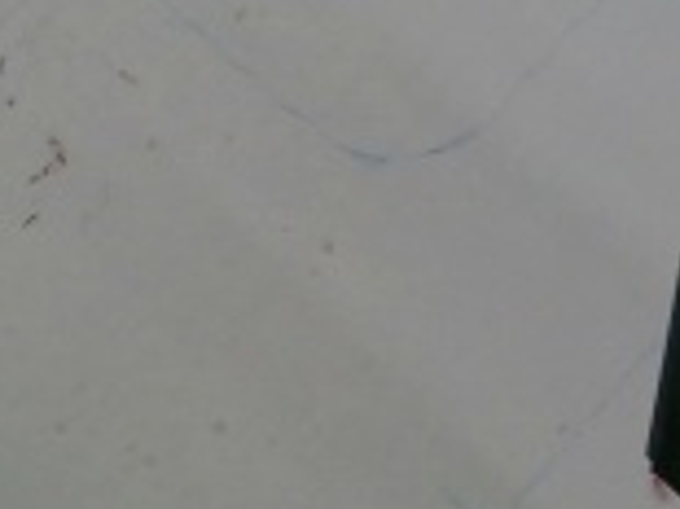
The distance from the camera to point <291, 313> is 26 cm.
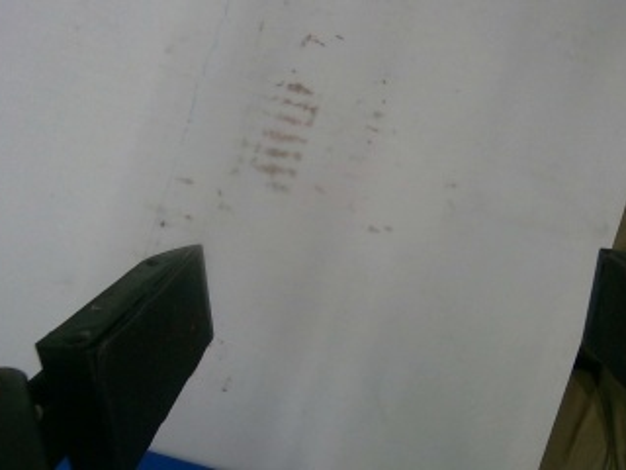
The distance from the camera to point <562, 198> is 29 cm.
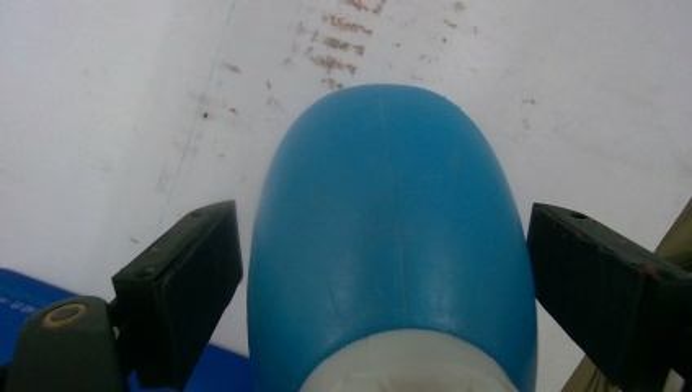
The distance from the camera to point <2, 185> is 22 cm.
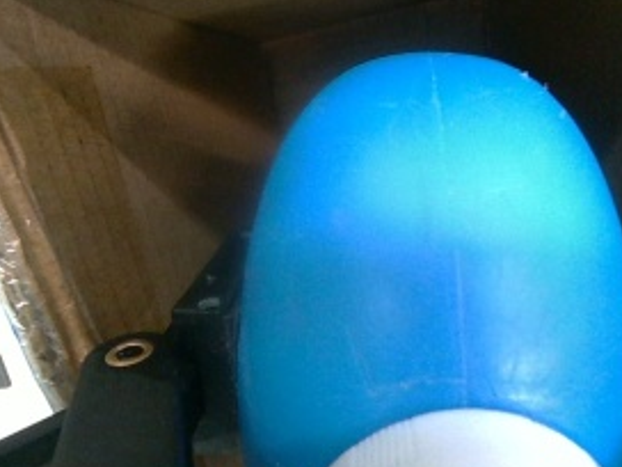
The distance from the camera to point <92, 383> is 7 cm.
